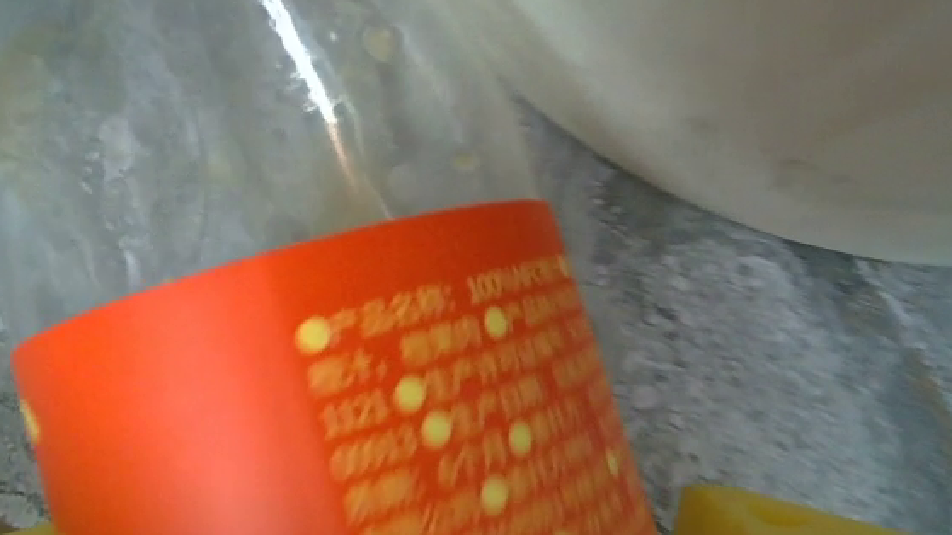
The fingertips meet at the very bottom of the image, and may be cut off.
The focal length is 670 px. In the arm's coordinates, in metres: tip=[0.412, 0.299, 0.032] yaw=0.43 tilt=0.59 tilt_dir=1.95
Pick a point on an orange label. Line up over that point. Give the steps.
Orange label: at (336, 457)
Spot straight below the gripper: (428, 521)
Offset right in the picture: about -0.009 m
Offset up in the picture: about 0.014 m
Picture right, in the arm's axes = (cos(yaw), sin(yaw)) = (cos(0.43), sin(0.43)) = (0.909, 0.417)
Picture up, in the arm's axes = (-sin(yaw), cos(yaw)) = (-0.417, 0.909)
Move = offset right * picture right + offset up * picture up = -0.009 * (0.909, 0.417) + 0.014 * (-0.417, 0.909) = (-0.014, 0.009) m
New position = tip + move = (0.412, 0.299) + (-0.014, 0.009) = (0.398, 0.308) m
Distance to move = sqrt((-0.014)^2 + 0.009^2) = 0.017 m
Lined up already (within 0.02 m)? 0.017 < 0.02, so yes
